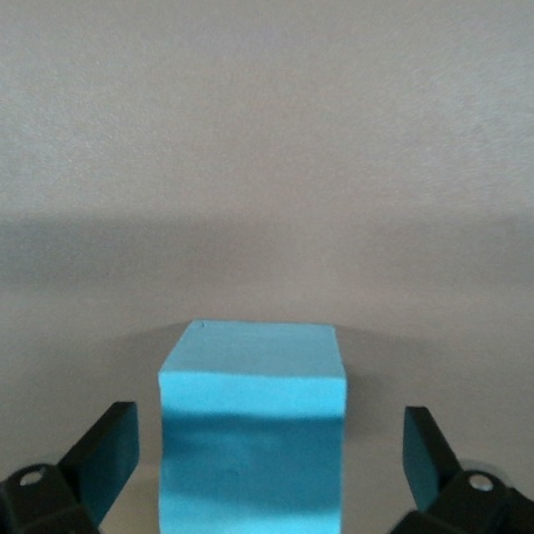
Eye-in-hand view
Query: my fingertips and the light blue block at pixel (254, 393), less than 0.02 metres apart?
[1] Yes
[2] No
Result: 2
